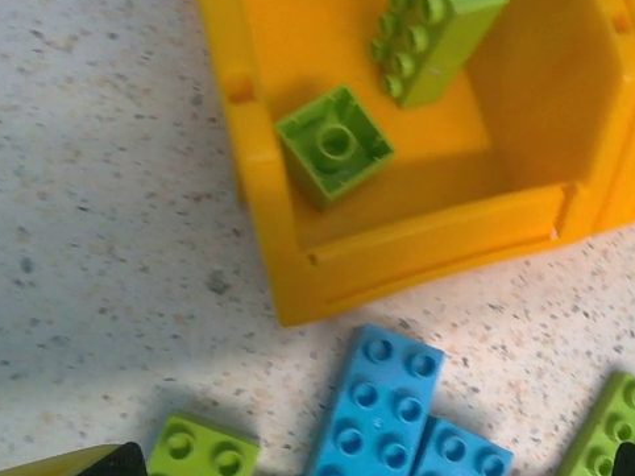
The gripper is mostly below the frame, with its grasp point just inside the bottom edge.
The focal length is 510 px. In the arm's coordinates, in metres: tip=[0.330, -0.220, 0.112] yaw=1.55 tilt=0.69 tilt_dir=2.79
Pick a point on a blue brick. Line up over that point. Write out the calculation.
Blue brick: pixel (376, 425)
Going straight down, the gripper lands at: (314, 425)
Gap right in the image ≈ 0.019 m
Gap up in the image ≈ 0.000 m
Image right, in the arm's axes = (cos(yaw), sin(yaw)) = (cos(1.55), sin(1.55)) = (0.021, 1.000)
Image up, in the arm's axes = (-sin(yaw), cos(yaw)) = (-1.000, 0.021)
Move = gap right × image right + gap up × image up = 0.019 × (0.021, 1.000) + 0.000 × (-1.000, 0.021) = (0.000, 0.019) m
Goal = tip + move = (0.330, -0.220) + (0.000, 0.019) = (0.330, -0.201) m
Distance to move = √(0.000² + 0.019²) = 0.019 m
Lined up to begin with (within 0.02 m)? 0.019 < 0.02, so yes
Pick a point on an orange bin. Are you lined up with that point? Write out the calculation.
Orange bin: pixel (268, 234)
Going straight down, the gripper lands at: (314, 425)
Gap right in the image ≈ -0.020 m
Gap up in the image ≈ 0.055 m
Image right, in the arm's axes = (cos(yaw), sin(yaw)) = (cos(1.55), sin(1.55)) = (0.021, 1.000)
Image up, in the arm's axes = (-sin(yaw), cos(yaw)) = (-1.000, 0.021)
Move = gap right × image right + gap up × image up = -0.020 × (0.021, 1.000) + 0.055 × (-1.000, 0.021) = (-0.055, -0.019) m
Goal = tip + move = (0.330, -0.220) + (-0.055, -0.019) = (0.275, -0.239) m
Distance to move = √((-0.055)² + (-0.019)²) = 0.058 m
Lined up (within 0.02 m)? 0.058 ≥ 0.02, so no
